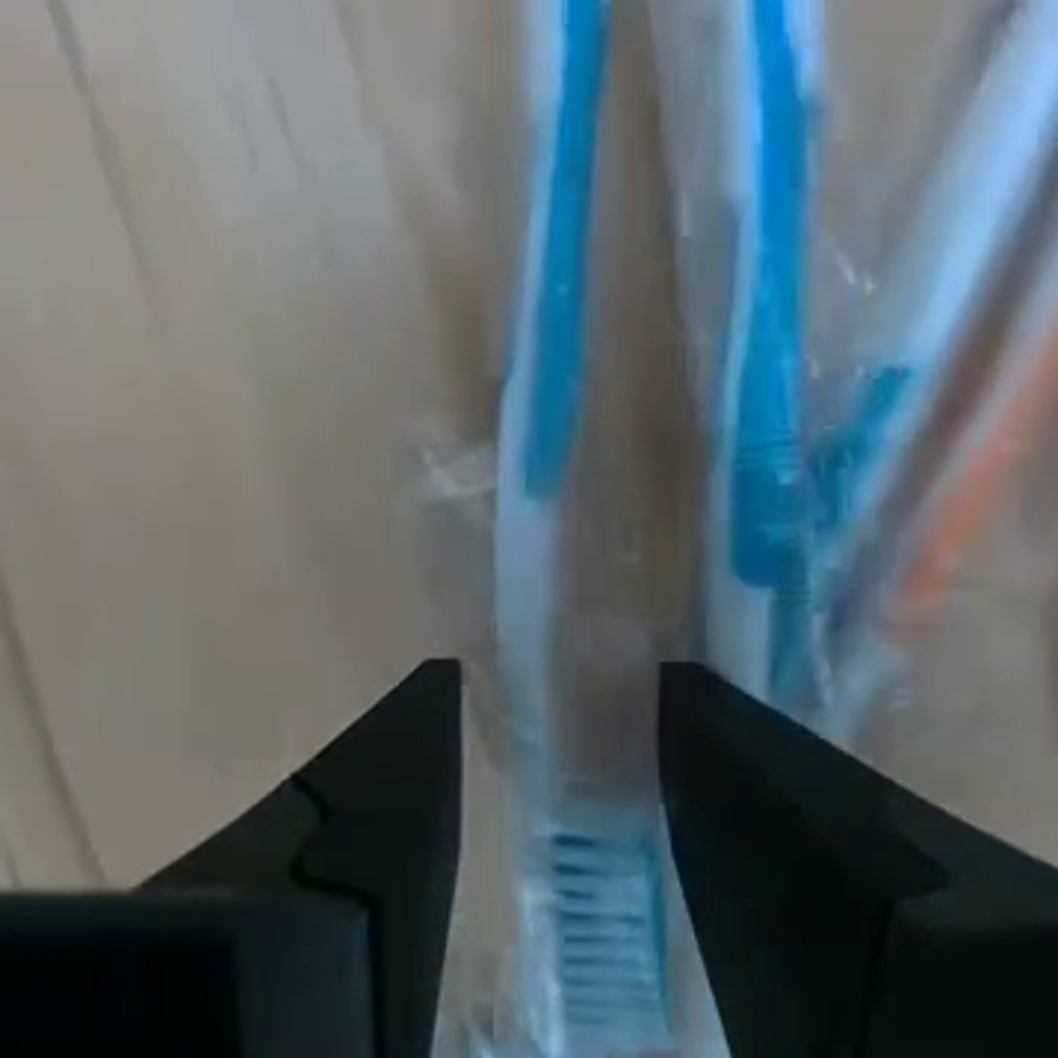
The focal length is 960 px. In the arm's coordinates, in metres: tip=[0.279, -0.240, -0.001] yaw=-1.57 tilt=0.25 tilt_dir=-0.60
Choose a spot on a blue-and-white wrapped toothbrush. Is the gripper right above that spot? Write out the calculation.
Blue-and-white wrapped toothbrush: pixel (542, 444)
Spot straight below the gripper: (550, 682)
Offset right in the image ≈ -0.001 m
Offset up in the image ≈ 0.029 m
Image right, in the arm's axes = (cos(yaw), sin(yaw)) = (cos(-1.57), sin(-1.57)) = (0.001, -1.000)
Image up, in the arm's axes = (-sin(yaw), cos(yaw)) = (1.000, 0.001)
Move = offset right × image right + offset up × image up = -0.001 × (0.001, -1.000) + 0.029 × (1.000, 0.001) = (0.029, 0.001) m
Target = tip + move = (0.279, -0.240) + (0.029, 0.001) = (0.308, -0.239) m
Distance to move = √(0.029² + 0.001²) = 0.029 m
Lined up (within 0.02 m)? 0.029 ≥ 0.02, so no
